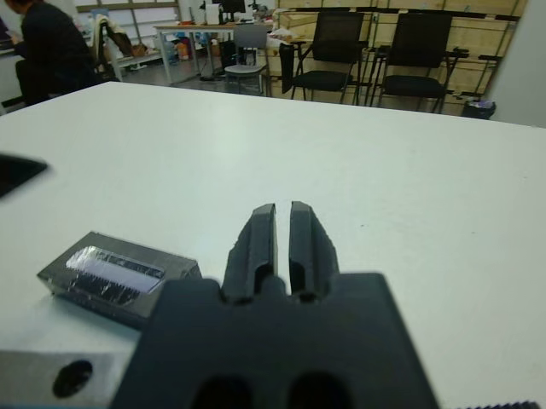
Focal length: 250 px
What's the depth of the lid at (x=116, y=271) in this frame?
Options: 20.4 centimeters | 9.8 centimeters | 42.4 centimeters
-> 20.4 centimeters
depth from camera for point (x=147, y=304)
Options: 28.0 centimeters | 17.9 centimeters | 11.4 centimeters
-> 17.9 centimeters
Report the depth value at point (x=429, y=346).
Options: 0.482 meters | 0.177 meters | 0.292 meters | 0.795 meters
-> 0.177 meters
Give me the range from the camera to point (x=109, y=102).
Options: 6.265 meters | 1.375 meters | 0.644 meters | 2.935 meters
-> 0.644 meters
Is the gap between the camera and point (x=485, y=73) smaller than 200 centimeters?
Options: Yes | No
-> No
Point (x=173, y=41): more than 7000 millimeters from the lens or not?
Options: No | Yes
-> No
